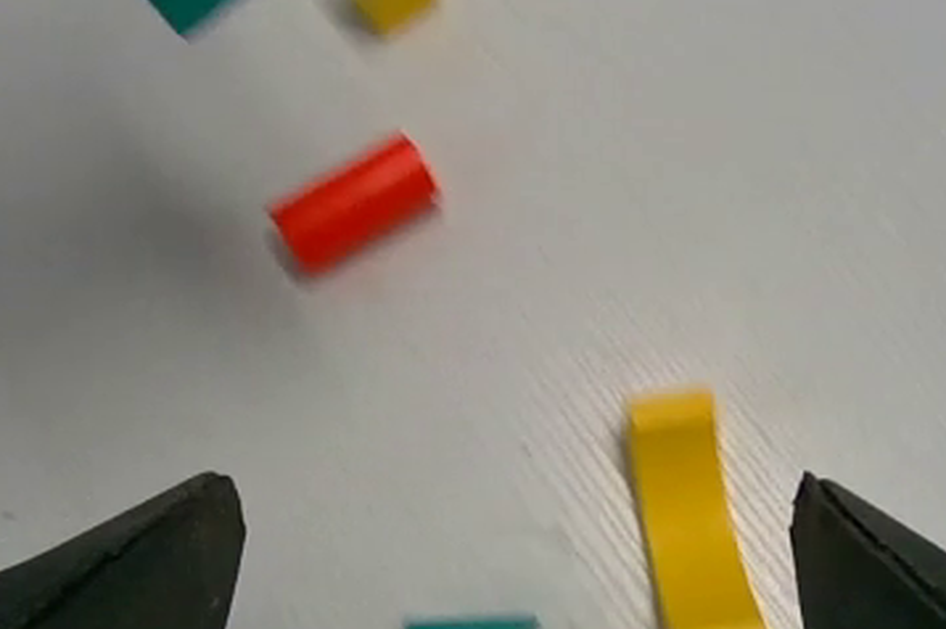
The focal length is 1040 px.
Looking from the camera, where would a wedge on the yellow block at 712,625 stop it from drifting sideways into the red block at 379,188, right or left?
left
Should a centred tool travel towards or away from the left side of the frame to grab the yellow block at 712,625?
away from
